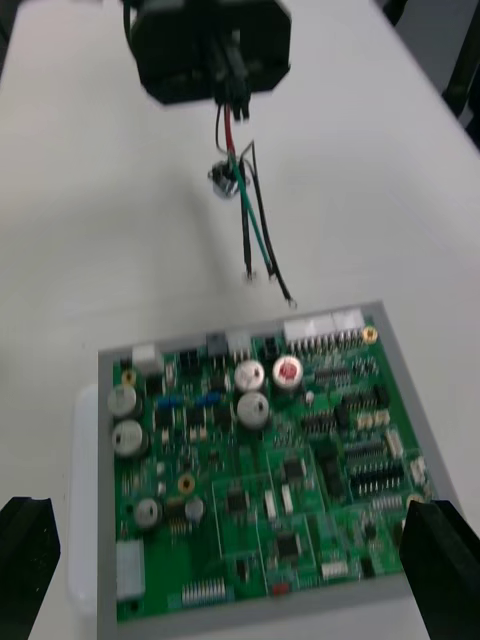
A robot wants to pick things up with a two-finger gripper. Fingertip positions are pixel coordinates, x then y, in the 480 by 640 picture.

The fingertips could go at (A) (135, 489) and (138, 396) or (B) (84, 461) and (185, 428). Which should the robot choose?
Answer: B

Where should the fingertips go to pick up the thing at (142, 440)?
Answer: [[86, 457], [183, 429]]

